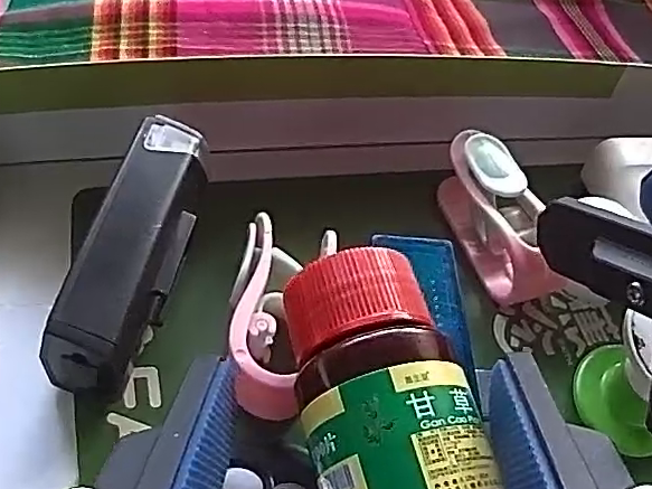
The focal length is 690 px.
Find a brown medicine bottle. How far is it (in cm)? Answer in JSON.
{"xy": [393, 421], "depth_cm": 11.0}
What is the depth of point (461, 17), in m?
0.289
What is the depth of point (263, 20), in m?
0.251
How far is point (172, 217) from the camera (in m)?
0.154
